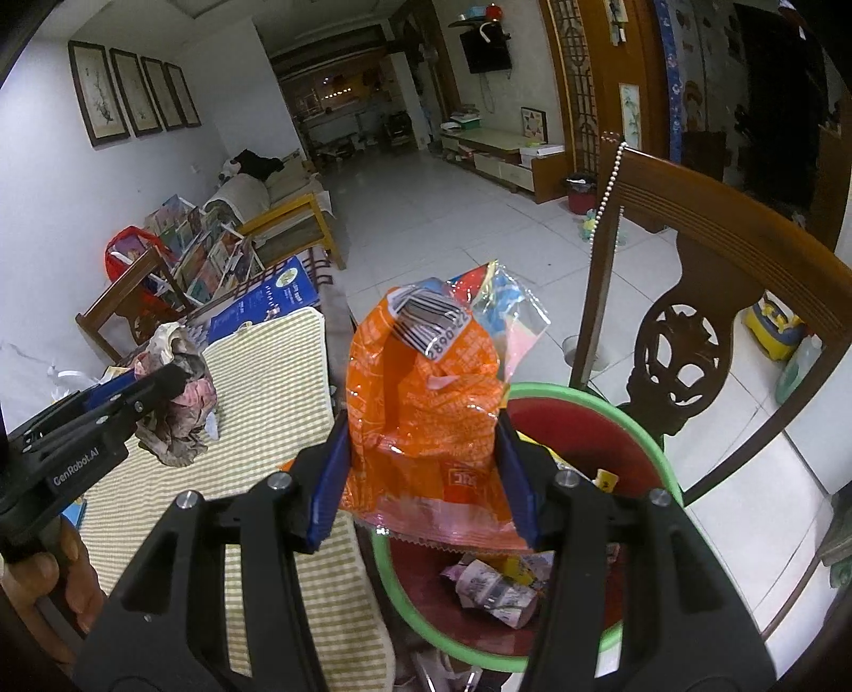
the orange snack bag est. width: 0.05 meters.
shallower of the green-rimmed red bin and the orange snack bag: The orange snack bag.
measured depth of the wooden chair: 0.31 meters.
Euclidean distance the green-rimmed red bin at pixel column 635, row 431 to the orange snack bag at pixel column 426, row 405: 0.22 meters.
